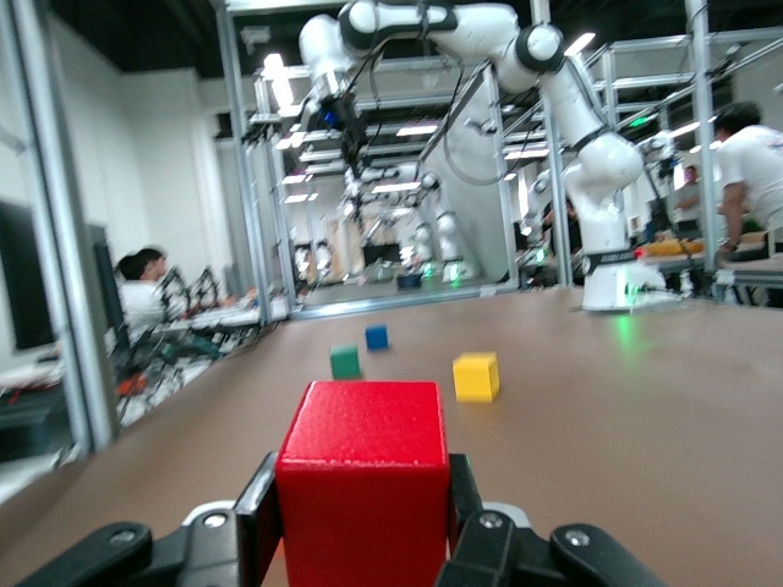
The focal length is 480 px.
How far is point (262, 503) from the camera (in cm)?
12.8
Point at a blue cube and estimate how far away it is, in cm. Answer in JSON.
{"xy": [376, 335], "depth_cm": 106.7}
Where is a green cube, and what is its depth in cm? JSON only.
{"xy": [344, 355], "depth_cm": 82.5}
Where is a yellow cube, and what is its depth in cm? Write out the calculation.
Position in the image: (477, 378)
Edges: (454, 377), (498, 377)
Span in the image = 498 − 454 = 44 px
Real span ≈ 5.9 cm
Distance = focal length × real span ÷ span in the image = 480 × 5.9 ÷ 44 = 64.4 cm
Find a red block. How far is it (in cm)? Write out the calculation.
Position in the image: (362, 461)
Edges: (278, 484), (448, 484)
Span in the image = 448 − 278 = 170 px
Real span ≈ 4.7 cm
Distance = focal length × real span ÷ span in the image = 480 × 4.7 ÷ 170 = 13.3 cm
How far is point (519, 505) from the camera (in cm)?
36.2
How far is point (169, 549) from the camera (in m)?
0.110
